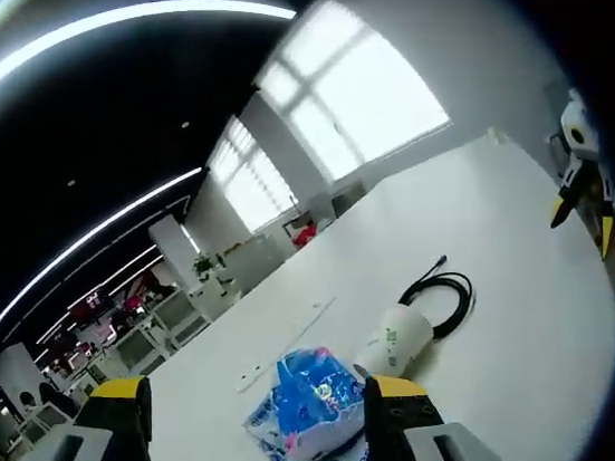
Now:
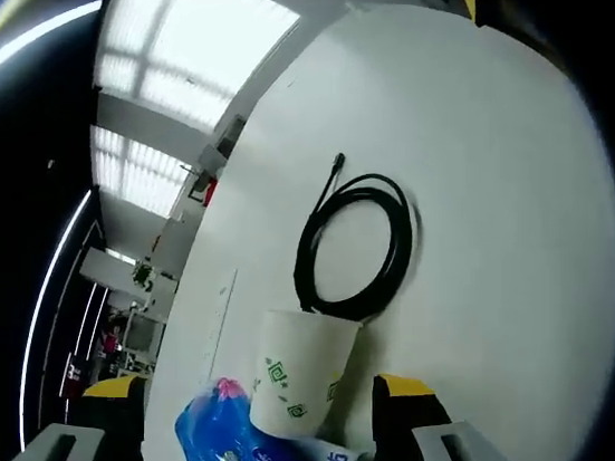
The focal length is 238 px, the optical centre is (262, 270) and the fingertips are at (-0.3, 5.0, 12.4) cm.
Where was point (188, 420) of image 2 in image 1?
[291, 363]
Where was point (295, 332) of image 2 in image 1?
[407, 319]
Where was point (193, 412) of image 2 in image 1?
[296, 359]
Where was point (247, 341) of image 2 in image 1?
[331, 341]
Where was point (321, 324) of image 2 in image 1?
[420, 322]
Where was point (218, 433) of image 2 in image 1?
[317, 373]
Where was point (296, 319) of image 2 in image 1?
[410, 313]
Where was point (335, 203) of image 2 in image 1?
[432, 282]
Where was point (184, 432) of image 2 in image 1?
[287, 366]
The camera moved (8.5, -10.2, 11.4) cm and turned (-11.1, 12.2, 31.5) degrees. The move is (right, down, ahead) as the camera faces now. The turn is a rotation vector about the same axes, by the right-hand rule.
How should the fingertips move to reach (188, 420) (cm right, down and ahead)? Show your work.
Match in image 1: (291, 363)
Lens distortion: too large to triangulate
Estimated depth ≈ 18.1 cm
Right of the camera ≈ -6.9 cm
Down from the camera ≈ 13.9 cm
Offset = (right, down, depth) - fingertips = (-6.9, 13.9, 18.1) - (-0.3, 5.0, 12.4) = (-6.6, 8.9, 5.7) cm
Between the fingers? no
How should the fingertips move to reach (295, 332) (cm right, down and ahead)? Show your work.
Match in image 1: (407, 319)
Lens distortion: too large to triangulate
Estimated depth ≈ 13.0 cm
Right of the camera = (x - centre x) × depth / focal length = (295 - 262) × 13.0 / 238 = 1.8 cm
Down from the camera = (y - centre y) × depth / focal length = (332 - 270) × 13.0 / 238 = 3.4 cm
Offset = (right, down, depth) - fingertips = (1.8, 3.4, 13.0) - (-0.3, 5.0, 12.4) = (2.1, -1.6, 0.6) cm
Between the fingers? maybe
